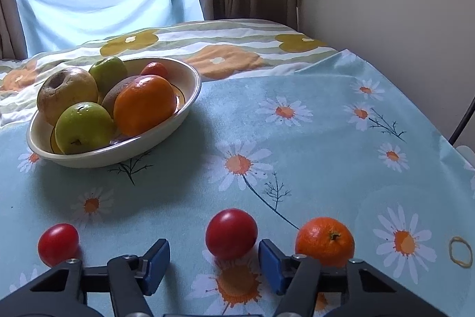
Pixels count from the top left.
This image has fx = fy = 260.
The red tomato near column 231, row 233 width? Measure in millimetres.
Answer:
30
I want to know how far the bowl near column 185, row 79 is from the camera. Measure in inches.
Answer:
11.1
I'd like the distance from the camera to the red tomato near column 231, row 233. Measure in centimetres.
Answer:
15.1
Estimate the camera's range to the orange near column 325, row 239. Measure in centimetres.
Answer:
13.7
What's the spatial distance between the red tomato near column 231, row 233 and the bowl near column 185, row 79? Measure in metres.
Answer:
0.204
